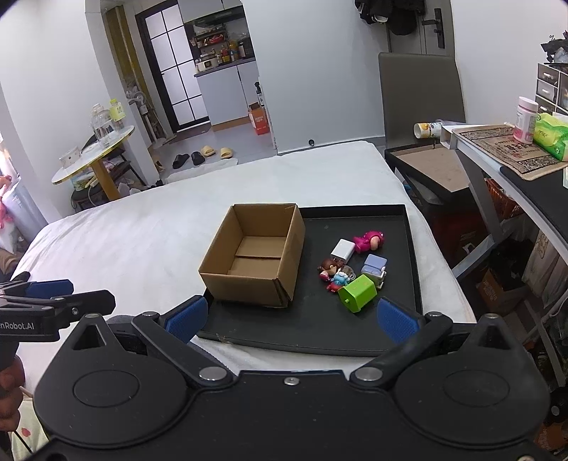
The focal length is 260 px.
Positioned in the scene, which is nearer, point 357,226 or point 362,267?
point 362,267

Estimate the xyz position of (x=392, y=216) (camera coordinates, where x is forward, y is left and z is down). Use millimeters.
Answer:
(614, -248, -51)

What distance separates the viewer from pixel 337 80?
64.22 inches

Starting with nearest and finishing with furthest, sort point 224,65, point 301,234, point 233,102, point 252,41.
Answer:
1. point 301,234
2. point 252,41
3. point 224,65
4. point 233,102

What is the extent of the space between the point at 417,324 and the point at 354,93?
77.81 inches

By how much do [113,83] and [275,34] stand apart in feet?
4.46

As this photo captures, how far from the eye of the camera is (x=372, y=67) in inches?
60.73

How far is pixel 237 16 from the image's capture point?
90.53 inches

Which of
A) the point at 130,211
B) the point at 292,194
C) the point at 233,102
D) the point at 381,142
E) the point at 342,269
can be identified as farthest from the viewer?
the point at 233,102

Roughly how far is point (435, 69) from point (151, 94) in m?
3.59

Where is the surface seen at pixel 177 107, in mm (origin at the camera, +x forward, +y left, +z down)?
(3179, 1605, -1840)

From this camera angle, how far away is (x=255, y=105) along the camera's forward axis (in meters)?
2.43

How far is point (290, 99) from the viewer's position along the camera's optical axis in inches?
68.84

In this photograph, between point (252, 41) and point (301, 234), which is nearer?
point (301, 234)

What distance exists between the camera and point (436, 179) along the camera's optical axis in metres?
0.74

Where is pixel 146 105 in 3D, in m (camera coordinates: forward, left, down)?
(2.900, 1.978, -1.812)

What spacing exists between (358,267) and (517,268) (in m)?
0.60

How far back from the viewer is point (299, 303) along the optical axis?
503 millimetres

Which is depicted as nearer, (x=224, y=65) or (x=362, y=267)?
(x=362, y=267)

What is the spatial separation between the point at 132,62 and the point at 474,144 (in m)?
4.05

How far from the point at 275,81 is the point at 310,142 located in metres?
0.55

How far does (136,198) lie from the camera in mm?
1016

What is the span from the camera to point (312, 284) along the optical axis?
1.738 feet
